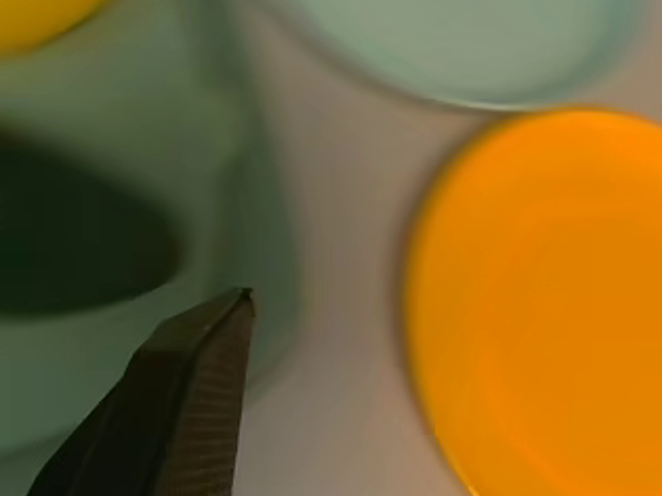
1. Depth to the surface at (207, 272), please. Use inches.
Its depth is about 11.1 inches.
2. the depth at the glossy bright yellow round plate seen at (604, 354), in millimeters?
It's roughly 308 millimeters from the lens.
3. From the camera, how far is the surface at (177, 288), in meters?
Close to 0.277 meters.
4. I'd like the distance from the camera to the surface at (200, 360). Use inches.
I'd say 4.1 inches.
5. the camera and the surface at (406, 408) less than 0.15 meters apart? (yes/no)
no
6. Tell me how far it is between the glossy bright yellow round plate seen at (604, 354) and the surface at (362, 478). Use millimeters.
About 107 millimeters.
